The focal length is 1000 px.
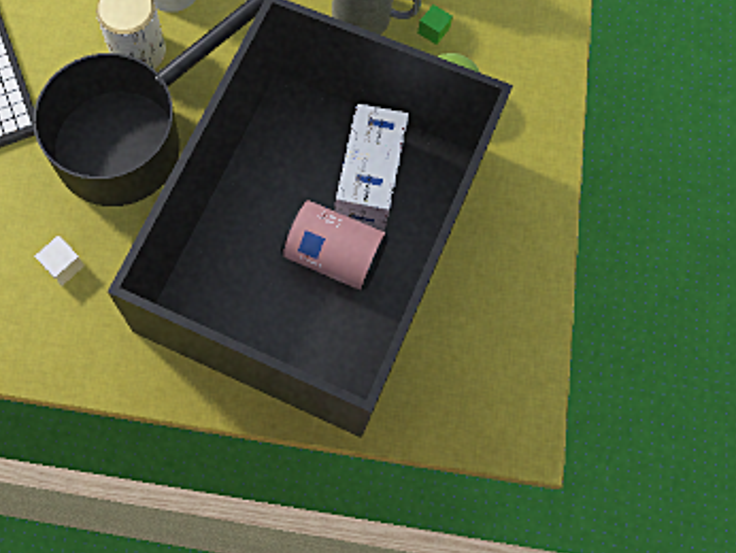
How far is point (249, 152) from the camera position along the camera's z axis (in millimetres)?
1261

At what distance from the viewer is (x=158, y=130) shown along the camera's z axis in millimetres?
1261

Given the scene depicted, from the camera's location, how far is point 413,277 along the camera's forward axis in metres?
1.22

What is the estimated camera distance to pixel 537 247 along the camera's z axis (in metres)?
1.25

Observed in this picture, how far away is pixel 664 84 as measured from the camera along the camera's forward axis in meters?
2.21

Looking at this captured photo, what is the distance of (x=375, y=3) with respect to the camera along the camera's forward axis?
1.24 metres

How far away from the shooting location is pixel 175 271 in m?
1.21

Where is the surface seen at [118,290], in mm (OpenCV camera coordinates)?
(-261, 15, 1023)

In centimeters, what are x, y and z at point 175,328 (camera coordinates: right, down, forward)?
(-20.4, 5.6, 104.4)

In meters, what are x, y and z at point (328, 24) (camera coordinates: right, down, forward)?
(-0.045, -0.290, 1.137)

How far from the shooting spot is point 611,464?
1955mm

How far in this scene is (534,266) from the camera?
4.072ft
